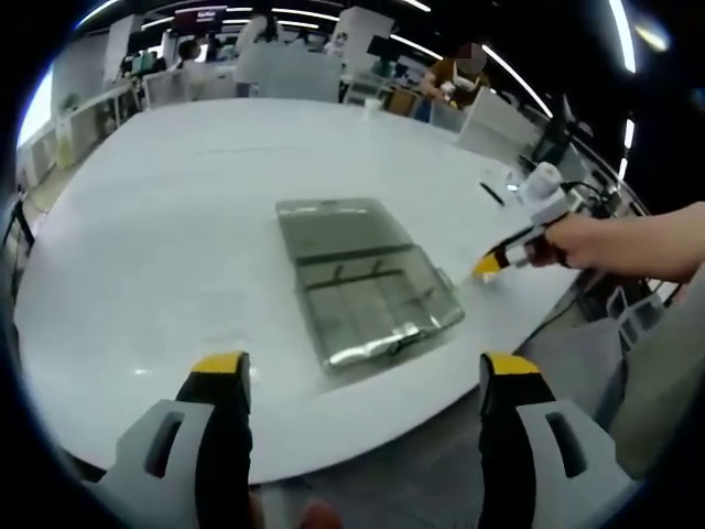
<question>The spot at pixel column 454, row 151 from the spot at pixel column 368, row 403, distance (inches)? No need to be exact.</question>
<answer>41 inches</answer>
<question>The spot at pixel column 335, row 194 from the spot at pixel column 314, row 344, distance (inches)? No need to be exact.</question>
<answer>11 inches</answer>
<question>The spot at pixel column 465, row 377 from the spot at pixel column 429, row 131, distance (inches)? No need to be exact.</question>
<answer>46 inches</answer>
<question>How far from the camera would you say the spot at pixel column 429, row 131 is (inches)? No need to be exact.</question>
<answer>42 inches</answer>
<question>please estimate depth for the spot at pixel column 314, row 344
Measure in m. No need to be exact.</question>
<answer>0.22 meters</answer>
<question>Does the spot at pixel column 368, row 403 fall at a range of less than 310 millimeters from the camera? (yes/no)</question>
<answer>Yes</answer>
